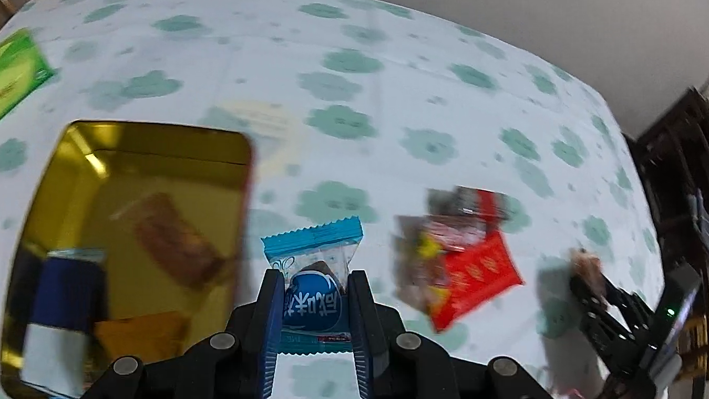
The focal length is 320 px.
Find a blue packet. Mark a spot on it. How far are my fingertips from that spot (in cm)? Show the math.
Where the fingertips would meet: pixel (316, 282), depth ~ 13.1 cm
Blue packet: pixel (310, 256), depth ~ 12.3 cm
Ahead = object depth - fingertip depth = 12.3 - 13.1 = -0.8 cm
Right of the fingertips ~ -0.2 cm
Down from the fingertips ~ -1.2 cm
Distance = sqrt(ahead**2 + right**2 + down**2) = sqrt((-0.8)**2 + (-0.2)**2 + (-1.2)**2) = 1.5 cm
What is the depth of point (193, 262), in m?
0.236
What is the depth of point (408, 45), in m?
0.401
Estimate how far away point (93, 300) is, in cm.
19.2
